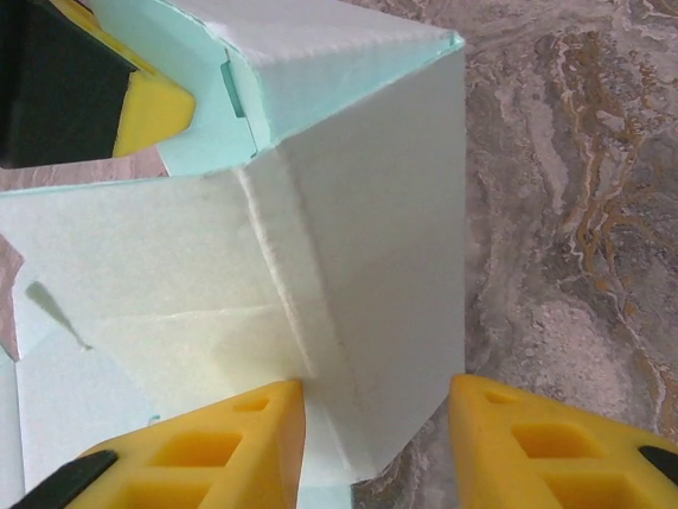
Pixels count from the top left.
The paper box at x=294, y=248 left of the gripper? (Y/N)
=> Y
in gripper-cam coordinates, is the paper box an up move or a down move?
=> To face the paper box head-on, the arm should shift in its camera frame up.
